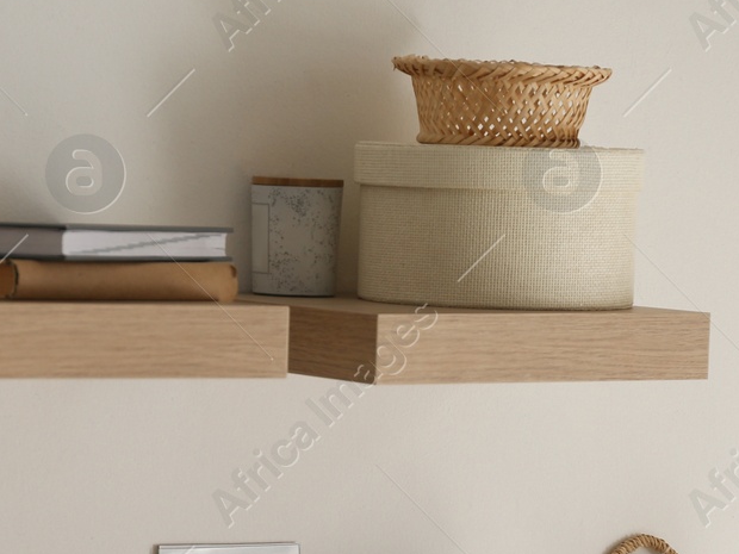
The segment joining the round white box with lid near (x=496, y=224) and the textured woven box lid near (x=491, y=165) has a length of four centimetres.
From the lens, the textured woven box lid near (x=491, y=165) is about one hundred sixty centimetres away.
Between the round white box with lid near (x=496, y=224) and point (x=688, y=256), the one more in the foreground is the round white box with lid near (x=496, y=224).
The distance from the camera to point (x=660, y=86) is one hundred eighty-three centimetres.
